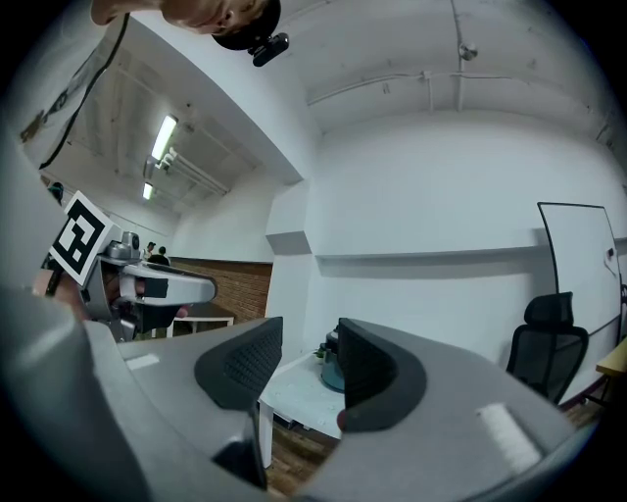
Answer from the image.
Need the farther of the point at (259, 298) and the point at (343, 308) from the camera. Answer: The point at (259, 298) is further away.
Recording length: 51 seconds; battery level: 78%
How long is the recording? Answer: The recording is 51 seconds long.
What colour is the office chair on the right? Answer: The office chair is black.
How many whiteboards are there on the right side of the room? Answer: There is one whiteboard.
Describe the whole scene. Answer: This is a wide fisheye view of an indoor room with white walls and a white ceiling, seen past two dark gripper fingers. A white table with a few items on it is beyond the fingers, and an office chair and a whiteboard are on the right. On the left, a hand holds another gripper-like device with a black-and-white square marker, and part of a person's head shows at the top.
Tell me how far into the scene the spot seen at (332, 371) sits, measured from the camera. Answer: It's about 51.6 centimeters away.
